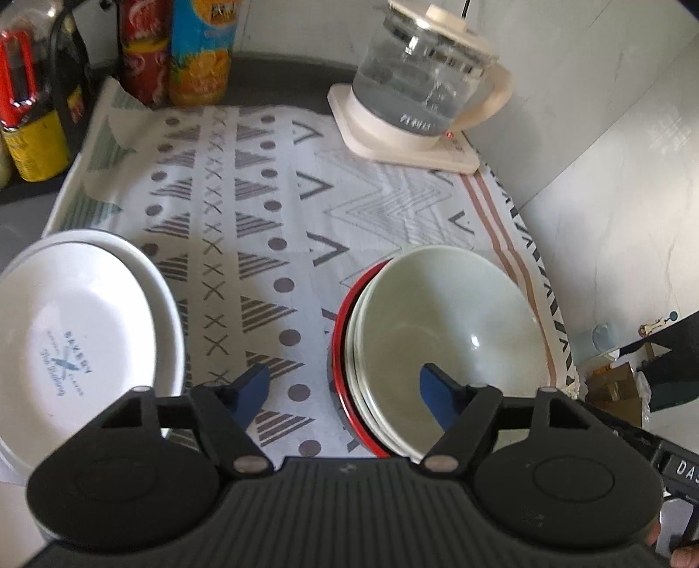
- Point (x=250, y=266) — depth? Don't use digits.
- Twenty-eight centimetres
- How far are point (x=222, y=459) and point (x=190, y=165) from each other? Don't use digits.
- Thirty-three centimetres
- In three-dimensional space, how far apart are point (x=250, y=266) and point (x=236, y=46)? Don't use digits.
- Thirty-four centimetres
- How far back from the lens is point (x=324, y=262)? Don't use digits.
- Thirty-one centimetres
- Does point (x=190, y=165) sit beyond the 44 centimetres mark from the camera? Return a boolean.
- False
